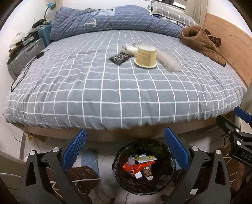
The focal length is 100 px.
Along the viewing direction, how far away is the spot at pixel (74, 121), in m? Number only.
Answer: 0.231
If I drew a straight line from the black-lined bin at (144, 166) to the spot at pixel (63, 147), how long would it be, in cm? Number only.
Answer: 50.5
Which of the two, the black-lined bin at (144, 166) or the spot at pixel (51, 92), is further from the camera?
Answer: black-lined bin at (144, 166)
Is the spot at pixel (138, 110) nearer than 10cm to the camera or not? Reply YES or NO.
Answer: NO.
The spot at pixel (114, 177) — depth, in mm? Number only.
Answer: 509
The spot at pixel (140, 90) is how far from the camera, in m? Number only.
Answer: 0.247
